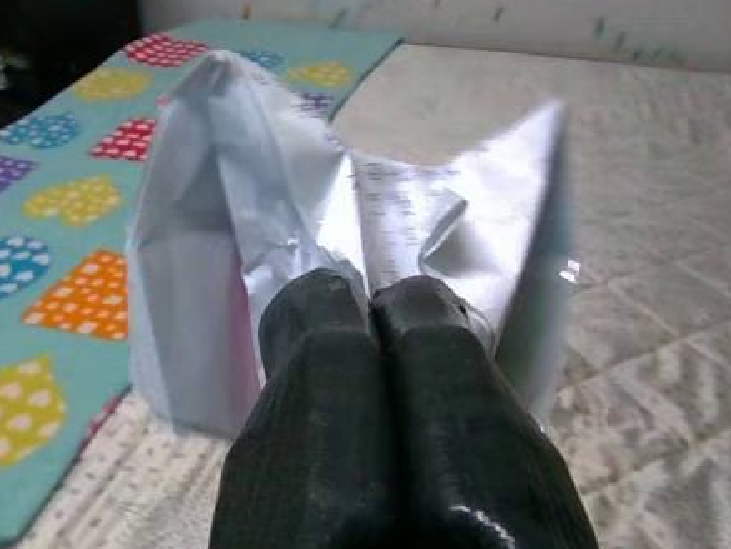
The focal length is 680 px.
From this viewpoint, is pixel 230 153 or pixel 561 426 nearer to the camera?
pixel 230 153

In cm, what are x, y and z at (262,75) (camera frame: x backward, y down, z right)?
(-12.4, -3.7, -1.9)

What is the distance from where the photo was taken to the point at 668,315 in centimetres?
69.0

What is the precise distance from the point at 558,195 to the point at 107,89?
1131 millimetres

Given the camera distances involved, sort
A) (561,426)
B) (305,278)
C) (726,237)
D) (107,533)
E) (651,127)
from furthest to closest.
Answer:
(651,127), (726,237), (561,426), (107,533), (305,278)

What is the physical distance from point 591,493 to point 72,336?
1.574 ft

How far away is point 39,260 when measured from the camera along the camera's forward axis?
0.741m

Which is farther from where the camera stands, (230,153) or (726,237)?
(726,237)

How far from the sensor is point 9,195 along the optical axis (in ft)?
2.789

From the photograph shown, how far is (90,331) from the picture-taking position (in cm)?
64.4

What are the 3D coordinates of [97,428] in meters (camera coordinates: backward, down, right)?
(-0.548, 0.129, -0.223)

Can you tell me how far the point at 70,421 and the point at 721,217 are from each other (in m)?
0.760

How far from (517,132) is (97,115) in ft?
3.391

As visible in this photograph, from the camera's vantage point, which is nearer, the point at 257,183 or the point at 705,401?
the point at 257,183

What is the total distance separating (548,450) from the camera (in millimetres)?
68

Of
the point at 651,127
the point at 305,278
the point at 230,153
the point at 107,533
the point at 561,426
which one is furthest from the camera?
the point at 651,127

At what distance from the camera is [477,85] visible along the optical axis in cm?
116.7

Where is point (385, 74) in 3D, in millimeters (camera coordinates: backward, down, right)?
(-1206, -354, 34)

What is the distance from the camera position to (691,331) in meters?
0.670

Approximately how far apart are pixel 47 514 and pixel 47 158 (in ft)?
1.966

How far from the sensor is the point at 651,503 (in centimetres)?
51.2

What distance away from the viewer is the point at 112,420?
558 millimetres

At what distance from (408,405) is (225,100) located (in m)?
0.075
